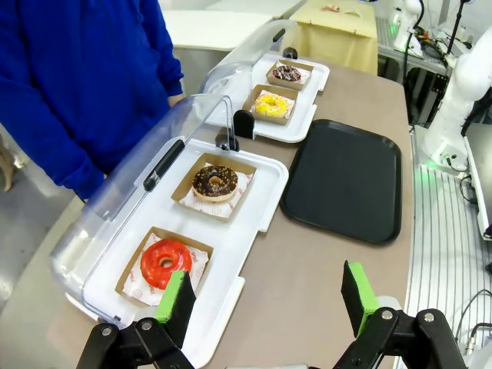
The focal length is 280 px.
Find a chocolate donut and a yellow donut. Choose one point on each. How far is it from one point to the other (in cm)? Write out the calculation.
Chocolate donut: pixel (214, 183), depth ~ 57.0 cm
Yellow donut: pixel (270, 105), depth ~ 73.6 cm
Offset across the image ~ 25.1 cm
Depth offset = 73.6 - 57.0 = 16.6 cm
Straight-line distance = sqrt(offset across the image**2 + depth offset**2) = sqrt(25.1**2 + 16.6**2) = 30.1 cm
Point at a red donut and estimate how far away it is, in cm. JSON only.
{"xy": [165, 261], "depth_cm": 45.8}
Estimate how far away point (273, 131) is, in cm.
69.1
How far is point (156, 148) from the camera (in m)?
0.454
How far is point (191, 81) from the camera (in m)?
1.342
